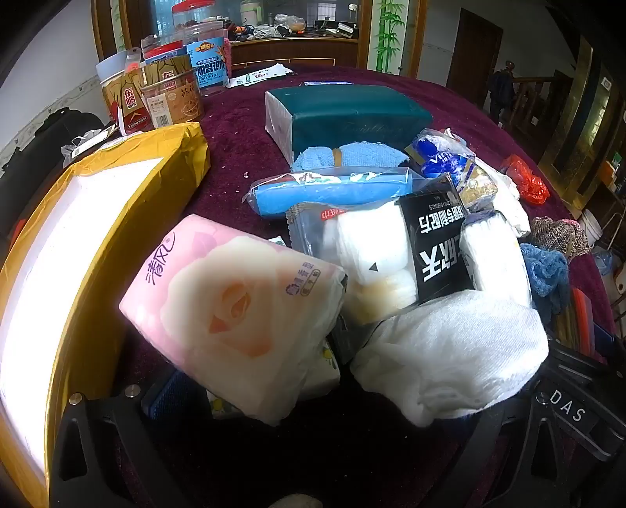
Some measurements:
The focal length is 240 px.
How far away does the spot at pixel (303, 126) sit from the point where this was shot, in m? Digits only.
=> 0.151
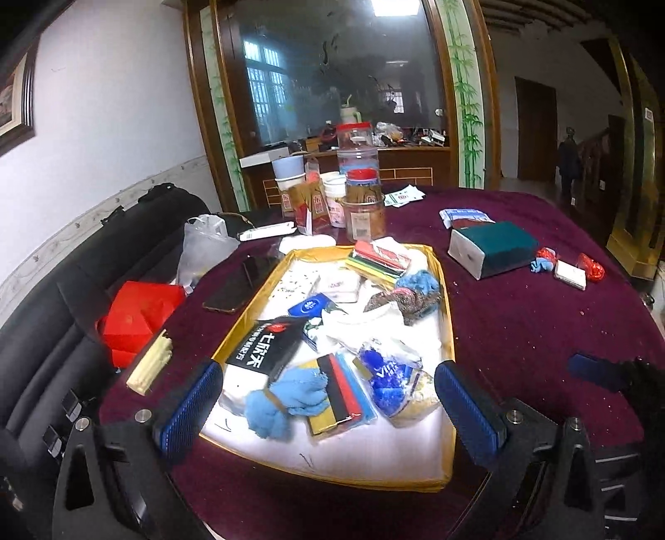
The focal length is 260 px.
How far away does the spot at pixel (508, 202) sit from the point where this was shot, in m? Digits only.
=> 0.584
